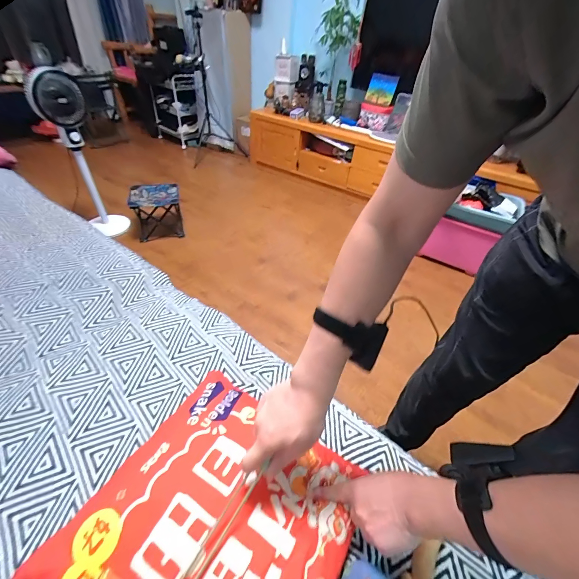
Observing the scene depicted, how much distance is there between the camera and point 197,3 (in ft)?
6.254

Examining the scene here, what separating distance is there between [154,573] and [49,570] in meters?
0.121

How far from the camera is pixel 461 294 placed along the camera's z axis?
159.0cm

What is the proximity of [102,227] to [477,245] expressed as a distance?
219.1 centimetres

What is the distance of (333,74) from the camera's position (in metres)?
2.291

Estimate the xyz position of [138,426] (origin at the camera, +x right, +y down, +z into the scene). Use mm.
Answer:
(-290, 264, 559)

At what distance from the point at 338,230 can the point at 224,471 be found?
6.221 ft

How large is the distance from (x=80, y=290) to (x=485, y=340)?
3.404 feet

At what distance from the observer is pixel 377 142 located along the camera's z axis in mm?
2141

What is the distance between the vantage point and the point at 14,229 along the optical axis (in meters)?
1.019

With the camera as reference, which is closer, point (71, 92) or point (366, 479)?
point (366, 479)

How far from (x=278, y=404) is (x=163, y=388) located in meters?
0.364

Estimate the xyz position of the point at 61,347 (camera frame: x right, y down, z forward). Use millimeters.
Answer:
(-567, 145, 721)

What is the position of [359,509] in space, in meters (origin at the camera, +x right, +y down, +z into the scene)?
(0.096, 0.300, 0.396)

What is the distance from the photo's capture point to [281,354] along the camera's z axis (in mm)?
1235

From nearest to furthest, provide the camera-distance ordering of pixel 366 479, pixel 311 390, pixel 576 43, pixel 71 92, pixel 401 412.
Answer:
pixel 576 43 → pixel 311 390 → pixel 366 479 → pixel 401 412 → pixel 71 92

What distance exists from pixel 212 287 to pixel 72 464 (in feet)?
3.408

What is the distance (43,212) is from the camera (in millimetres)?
1110

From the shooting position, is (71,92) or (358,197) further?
(358,197)

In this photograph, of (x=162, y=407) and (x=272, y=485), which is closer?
(x=272, y=485)

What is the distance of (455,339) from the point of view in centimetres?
59.2

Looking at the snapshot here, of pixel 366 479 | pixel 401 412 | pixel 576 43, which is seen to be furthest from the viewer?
pixel 401 412

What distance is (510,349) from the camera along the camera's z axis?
0.539 m
